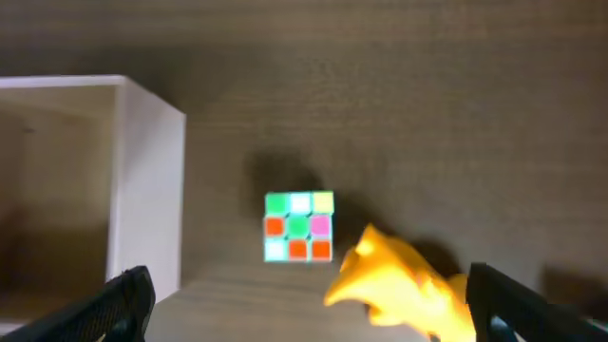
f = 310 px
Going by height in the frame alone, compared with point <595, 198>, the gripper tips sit lower.
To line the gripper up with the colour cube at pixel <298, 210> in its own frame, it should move 0.3 centimeters left and 6.3 centimeters down.
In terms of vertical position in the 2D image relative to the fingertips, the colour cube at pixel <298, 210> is further up.
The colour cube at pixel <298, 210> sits 15.6 centimeters from the gripper's fingertips.
